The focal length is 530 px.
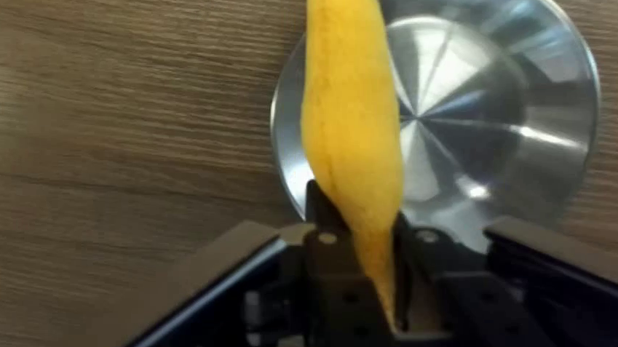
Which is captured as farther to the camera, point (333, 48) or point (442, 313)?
point (333, 48)

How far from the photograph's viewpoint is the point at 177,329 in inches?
3.72

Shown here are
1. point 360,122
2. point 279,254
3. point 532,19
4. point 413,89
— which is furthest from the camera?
point 413,89

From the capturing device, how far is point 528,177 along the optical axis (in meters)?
0.259

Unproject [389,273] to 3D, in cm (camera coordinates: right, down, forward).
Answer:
(2.0, 2.6, 14.0)

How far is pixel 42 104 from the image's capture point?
0.869ft

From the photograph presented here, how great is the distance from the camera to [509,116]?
255mm

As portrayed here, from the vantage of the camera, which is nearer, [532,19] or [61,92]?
[532,19]

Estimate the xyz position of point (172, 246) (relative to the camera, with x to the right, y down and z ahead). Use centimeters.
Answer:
(-7.4, 3.9, 28.5)

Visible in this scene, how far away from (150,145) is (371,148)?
161mm

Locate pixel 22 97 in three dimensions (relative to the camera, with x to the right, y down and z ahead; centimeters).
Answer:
(-14.9, -3.9, 26.4)

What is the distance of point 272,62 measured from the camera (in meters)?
0.257

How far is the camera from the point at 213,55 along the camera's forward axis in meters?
0.256

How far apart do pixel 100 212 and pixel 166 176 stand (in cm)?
4.3

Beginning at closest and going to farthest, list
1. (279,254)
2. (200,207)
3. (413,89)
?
(279,254), (413,89), (200,207)

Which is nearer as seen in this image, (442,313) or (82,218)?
(442,313)

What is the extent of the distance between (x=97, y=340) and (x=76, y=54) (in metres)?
0.204

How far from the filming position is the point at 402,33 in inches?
9.66

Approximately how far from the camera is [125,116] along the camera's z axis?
0.266 meters

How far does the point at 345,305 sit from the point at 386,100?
0.222ft

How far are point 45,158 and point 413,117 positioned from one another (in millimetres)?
190

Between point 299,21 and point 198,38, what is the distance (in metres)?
0.050

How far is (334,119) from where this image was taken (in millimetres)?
144
